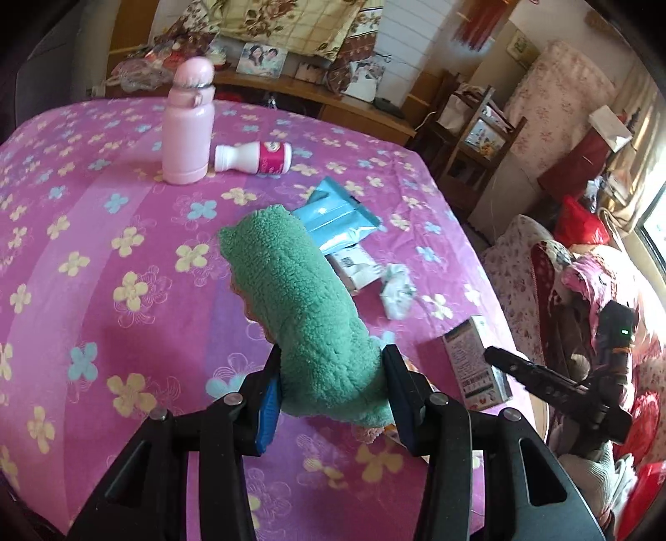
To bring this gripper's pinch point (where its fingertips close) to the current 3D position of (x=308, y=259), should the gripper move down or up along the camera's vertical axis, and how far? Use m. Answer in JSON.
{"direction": "up", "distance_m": 0.047}

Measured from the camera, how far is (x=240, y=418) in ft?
0.231

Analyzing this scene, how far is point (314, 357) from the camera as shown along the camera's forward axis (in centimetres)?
9.7

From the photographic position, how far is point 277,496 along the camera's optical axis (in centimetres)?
13.5

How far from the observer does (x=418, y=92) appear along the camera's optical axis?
4.081ft

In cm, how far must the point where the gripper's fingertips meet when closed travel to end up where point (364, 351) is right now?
2.7

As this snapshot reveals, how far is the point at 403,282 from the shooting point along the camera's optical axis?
0.886 feet

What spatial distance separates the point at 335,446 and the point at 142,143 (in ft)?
1.716

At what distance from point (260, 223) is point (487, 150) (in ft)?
5.325

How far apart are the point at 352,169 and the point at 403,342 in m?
0.351

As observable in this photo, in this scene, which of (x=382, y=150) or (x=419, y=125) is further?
(x=419, y=125)

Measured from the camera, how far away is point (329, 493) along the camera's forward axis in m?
0.148

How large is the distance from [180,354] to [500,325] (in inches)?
17.01

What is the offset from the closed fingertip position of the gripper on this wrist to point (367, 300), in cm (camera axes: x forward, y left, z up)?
(14.4, -3.8, 1.9)

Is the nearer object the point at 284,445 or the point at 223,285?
the point at 284,445

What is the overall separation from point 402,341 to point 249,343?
154 millimetres

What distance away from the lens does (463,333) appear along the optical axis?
251 millimetres

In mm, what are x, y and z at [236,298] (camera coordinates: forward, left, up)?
(220, 87, -11)

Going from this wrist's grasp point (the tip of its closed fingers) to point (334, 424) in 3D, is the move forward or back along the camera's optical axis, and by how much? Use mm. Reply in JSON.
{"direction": "forward", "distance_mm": 54}

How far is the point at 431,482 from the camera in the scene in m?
0.044

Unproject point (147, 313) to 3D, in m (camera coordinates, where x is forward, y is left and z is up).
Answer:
(0.177, 0.159, -0.024)

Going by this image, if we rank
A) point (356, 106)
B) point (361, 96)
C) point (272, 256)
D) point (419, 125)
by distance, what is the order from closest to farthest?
1. point (272, 256)
2. point (356, 106)
3. point (361, 96)
4. point (419, 125)

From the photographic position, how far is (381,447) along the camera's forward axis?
0.183 metres

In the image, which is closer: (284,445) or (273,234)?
(273,234)

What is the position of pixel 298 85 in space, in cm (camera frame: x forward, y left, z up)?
(106.3, 18.5, 108.7)

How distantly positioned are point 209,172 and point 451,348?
0.393 metres

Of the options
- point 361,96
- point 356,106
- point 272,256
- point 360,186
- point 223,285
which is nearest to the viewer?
point 272,256
